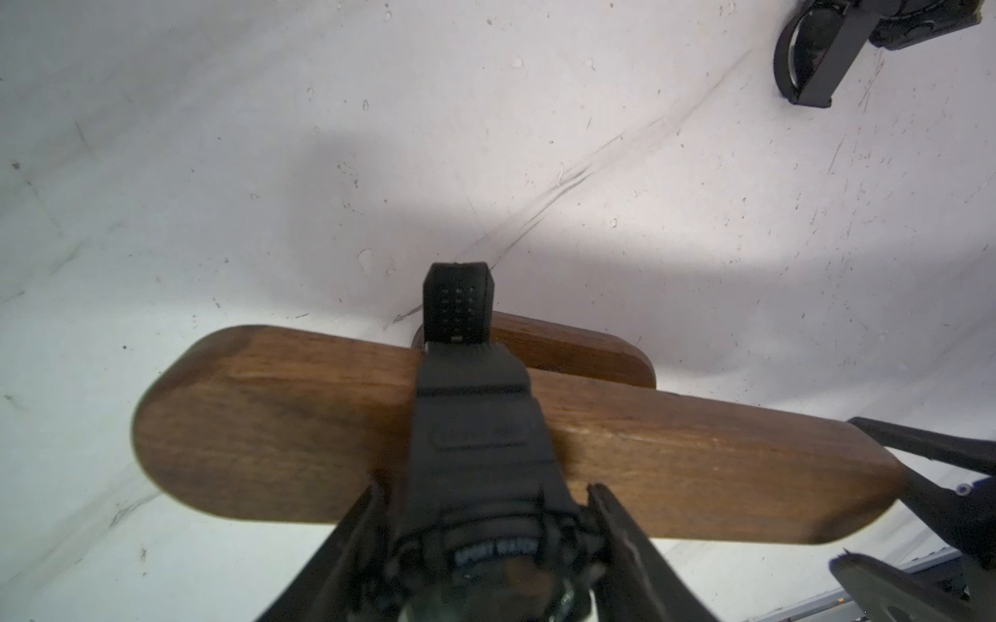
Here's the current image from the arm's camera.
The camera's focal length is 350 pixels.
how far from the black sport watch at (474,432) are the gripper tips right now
Approximately 3.4 cm.
